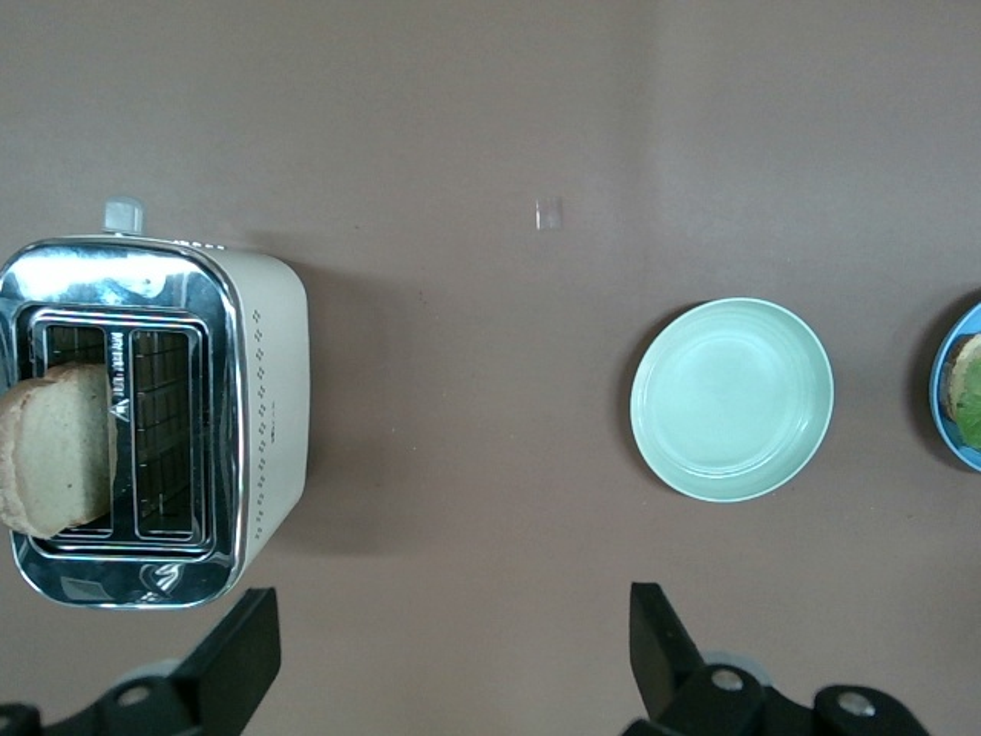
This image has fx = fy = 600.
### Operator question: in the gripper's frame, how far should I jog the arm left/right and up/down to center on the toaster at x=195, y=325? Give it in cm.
The gripper should go 17.7 centimetres left and 7.4 centimetres up.

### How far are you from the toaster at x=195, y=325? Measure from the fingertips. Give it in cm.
I'd put it at 28.5 centimetres.

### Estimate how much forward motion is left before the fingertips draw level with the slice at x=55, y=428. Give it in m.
Looks like 0.195 metres.

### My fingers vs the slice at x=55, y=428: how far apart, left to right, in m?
My estimate is 0.257 metres left.

